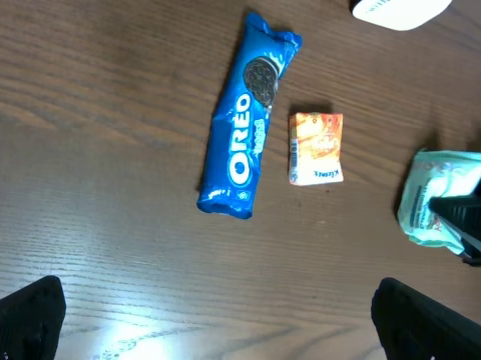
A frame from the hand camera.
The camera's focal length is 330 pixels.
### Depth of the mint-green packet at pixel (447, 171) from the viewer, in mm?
376 mm.

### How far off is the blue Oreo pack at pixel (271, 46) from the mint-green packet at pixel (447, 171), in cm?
25.5 cm.

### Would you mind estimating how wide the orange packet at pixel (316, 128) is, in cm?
5.2 cm.

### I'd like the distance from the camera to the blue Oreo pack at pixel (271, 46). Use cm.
31.2 cm.

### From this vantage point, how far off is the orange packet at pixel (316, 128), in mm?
331 mm.

